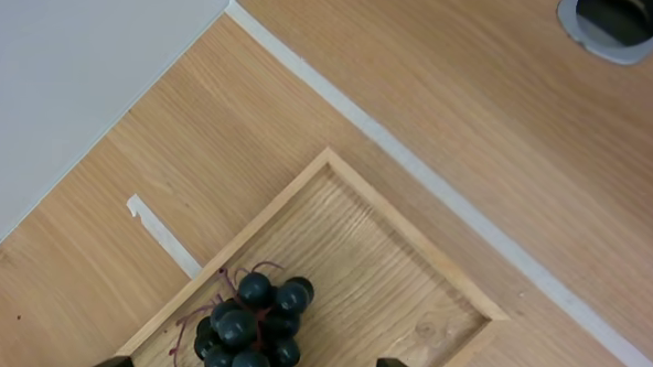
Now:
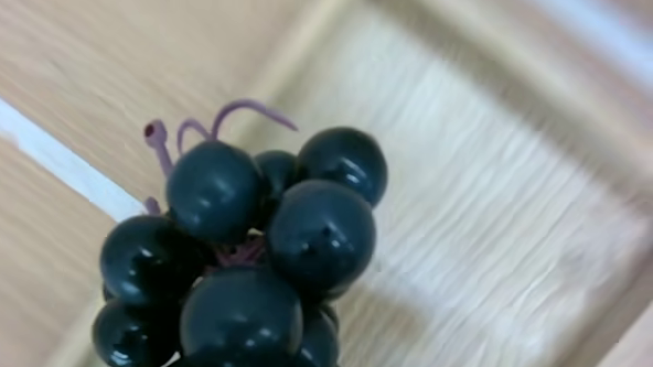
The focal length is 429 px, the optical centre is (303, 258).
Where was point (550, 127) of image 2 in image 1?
[416, 254]
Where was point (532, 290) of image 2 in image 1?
[397, 343]
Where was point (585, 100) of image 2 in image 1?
[424, 243]
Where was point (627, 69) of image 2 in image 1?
[467, 228]
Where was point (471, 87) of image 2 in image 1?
[376, 227]
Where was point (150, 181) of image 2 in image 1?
[204, 251]
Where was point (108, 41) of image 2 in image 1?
[198, 178]
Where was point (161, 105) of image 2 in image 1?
[217, 213]
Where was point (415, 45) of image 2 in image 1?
[349, 202]
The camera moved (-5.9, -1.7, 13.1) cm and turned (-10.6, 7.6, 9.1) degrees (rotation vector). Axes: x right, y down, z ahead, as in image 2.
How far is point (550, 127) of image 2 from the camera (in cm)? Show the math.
Match in image 1: (416, 254)
Lens distortion: small
Without the rotation = (416, 254) rotated by (10.6, -7.6, -9.1) degrees = (350, 161)
Parallax in x = 350 - 550 = -200 px
Pixels from centre = 350 - 303 = 47 px
Depth = (focal length × move right - pixels from centre × move ahead) / parallax = (429 × (-5.9) - 47 × 13.1) / (-200) = (-2531.1 - 615.7) / (-200) = -3146.8 / (-200) = 15.7 cm
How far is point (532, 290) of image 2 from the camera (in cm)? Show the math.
Match in image 1: (397, 343)
Lens distortion: small
Without the rotation = (397, 343) rotated by (10.6, -7.6, -9.1) degrees = (343, 251)
Parallax in x = 343 - 532 = -189 px
Pixels from centre = 343 - 303 = 40 px
Depth = (focal length × move right - pixels from centre × move ahead) / parallax = (429 × (-5.9) - 40 × 13.1) / (-189) = (-2531.1 - 524) / (-189) = -3055.1 / (-189) = 16.2 cm
